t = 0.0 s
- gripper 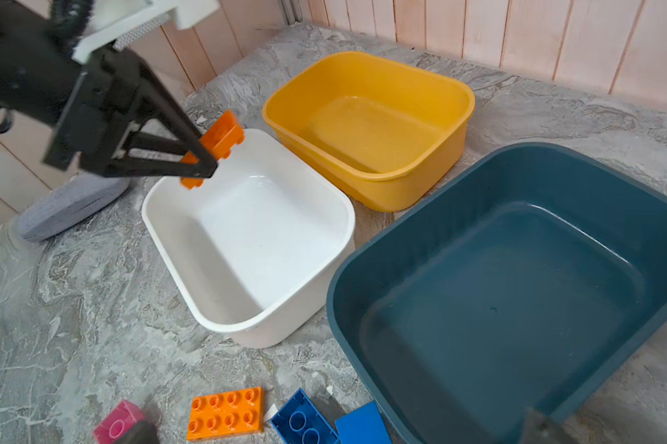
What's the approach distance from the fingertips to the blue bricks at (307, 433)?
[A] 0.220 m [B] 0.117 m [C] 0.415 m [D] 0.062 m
B
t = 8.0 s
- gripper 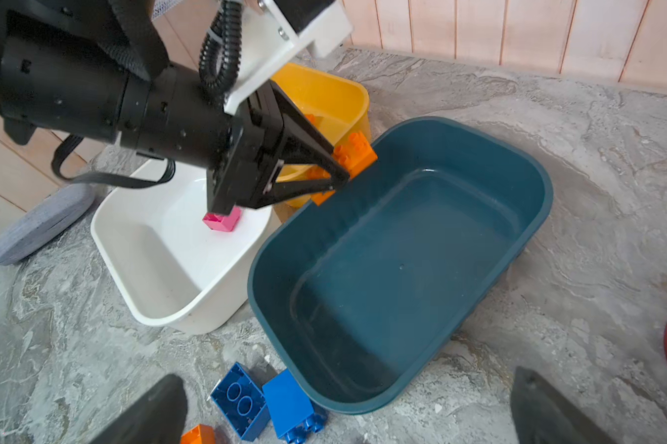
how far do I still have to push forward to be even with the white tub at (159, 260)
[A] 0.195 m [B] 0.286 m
B
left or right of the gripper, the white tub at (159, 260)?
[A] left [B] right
A
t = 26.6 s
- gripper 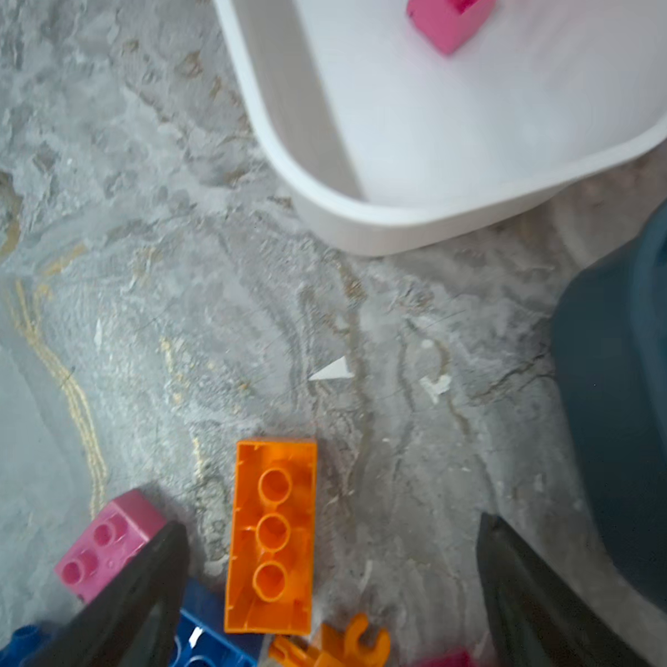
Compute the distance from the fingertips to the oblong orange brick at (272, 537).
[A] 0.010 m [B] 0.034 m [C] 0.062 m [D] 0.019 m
C
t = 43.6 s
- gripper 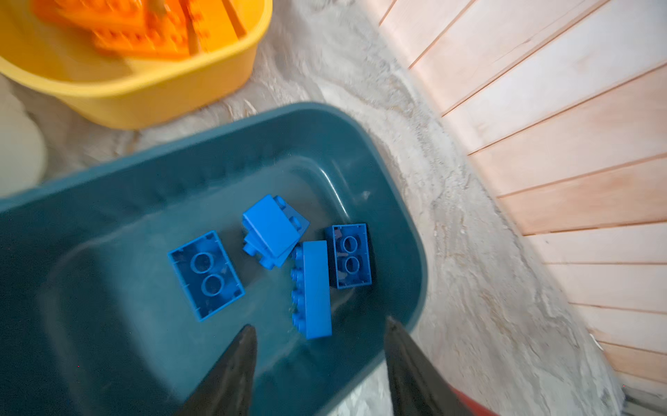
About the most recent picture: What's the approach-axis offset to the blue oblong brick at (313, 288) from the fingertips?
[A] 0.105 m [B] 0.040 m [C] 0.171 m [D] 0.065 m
D
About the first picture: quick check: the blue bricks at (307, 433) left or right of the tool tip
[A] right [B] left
B
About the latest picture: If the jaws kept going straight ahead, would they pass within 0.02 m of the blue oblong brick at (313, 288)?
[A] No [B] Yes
A
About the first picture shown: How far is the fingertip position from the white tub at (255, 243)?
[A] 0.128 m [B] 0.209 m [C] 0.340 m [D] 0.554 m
C
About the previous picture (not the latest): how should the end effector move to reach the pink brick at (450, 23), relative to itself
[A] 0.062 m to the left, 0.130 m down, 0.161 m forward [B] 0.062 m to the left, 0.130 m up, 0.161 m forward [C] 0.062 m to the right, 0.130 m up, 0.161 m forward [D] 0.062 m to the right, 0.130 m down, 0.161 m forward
C
